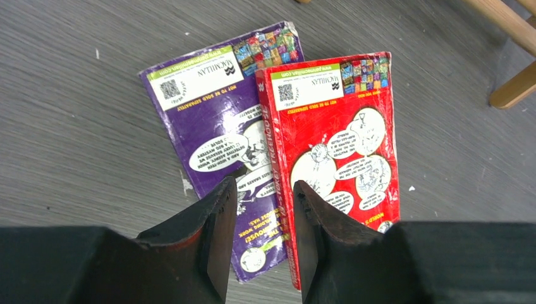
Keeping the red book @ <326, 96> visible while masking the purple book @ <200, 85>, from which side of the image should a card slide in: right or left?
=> Left.
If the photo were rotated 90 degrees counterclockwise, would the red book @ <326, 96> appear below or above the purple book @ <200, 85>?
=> Above.
